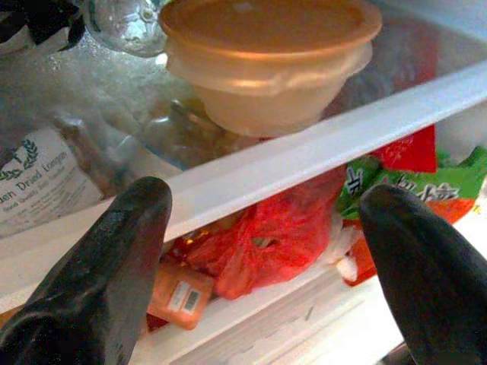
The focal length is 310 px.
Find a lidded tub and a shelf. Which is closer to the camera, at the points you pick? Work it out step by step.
Lidded tub: pixel (270, 61), depth ≈ 14.3 cm
Shelf: pixel (328, 148), depth ≈ 19.5 cm
Comparison: 14.3 < 19.5
Answer: lidded tub
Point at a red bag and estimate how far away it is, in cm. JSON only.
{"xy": [259, 236], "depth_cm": 31.2}
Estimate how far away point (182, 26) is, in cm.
15.9
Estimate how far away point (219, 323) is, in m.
0.332
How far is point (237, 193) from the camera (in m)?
0.172
